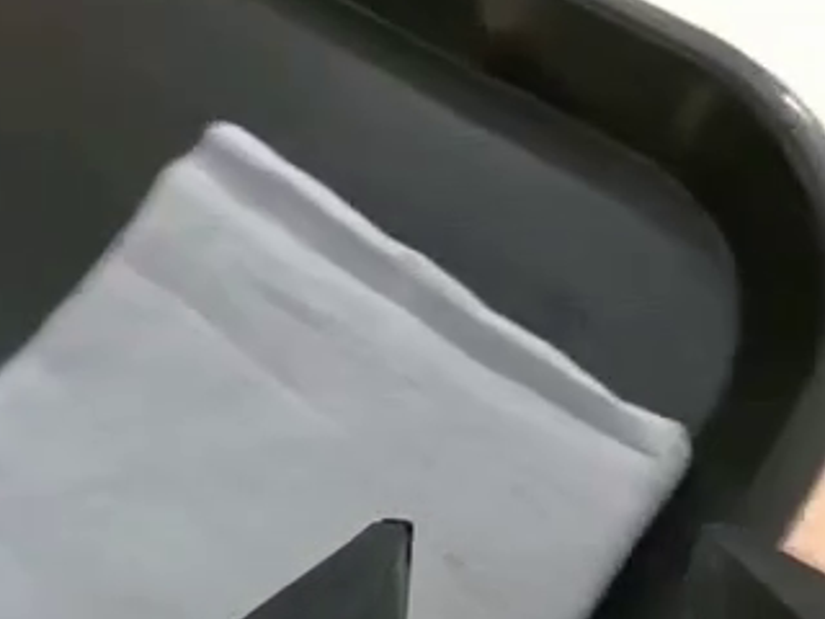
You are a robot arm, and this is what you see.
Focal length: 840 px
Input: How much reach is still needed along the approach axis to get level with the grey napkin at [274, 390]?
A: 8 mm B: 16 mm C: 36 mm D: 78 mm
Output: D
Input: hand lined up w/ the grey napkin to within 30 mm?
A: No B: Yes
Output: A
